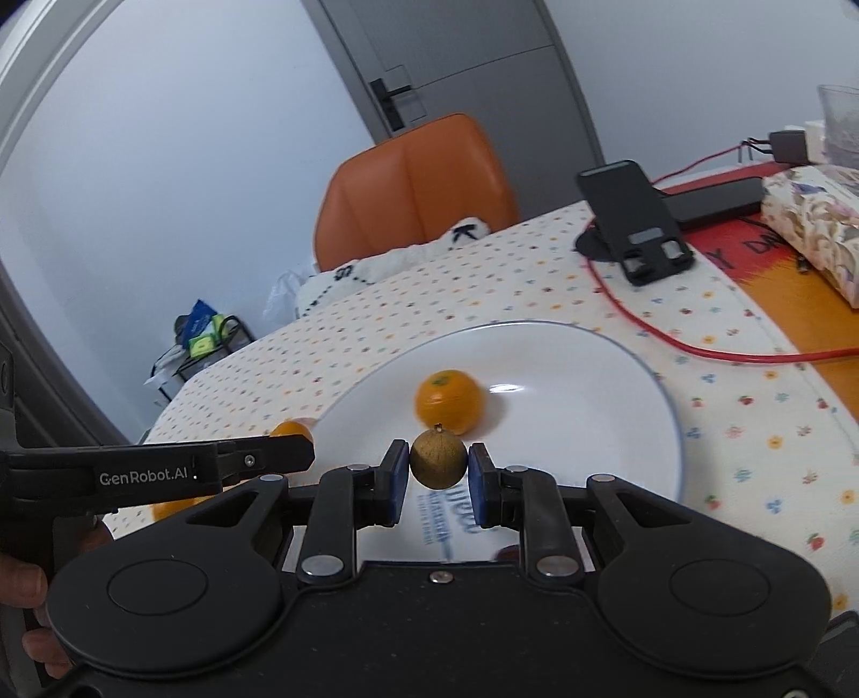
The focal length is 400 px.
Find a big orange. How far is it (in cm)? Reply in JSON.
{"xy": [449, 398], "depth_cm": 21.7}
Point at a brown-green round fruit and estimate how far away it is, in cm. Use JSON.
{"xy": [439, 456], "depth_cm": 12.9}
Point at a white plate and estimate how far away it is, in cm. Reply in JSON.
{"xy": [574, 408], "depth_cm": 20.0}
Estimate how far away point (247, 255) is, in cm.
169.4
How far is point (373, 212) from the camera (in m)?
0.81
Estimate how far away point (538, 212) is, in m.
1.65
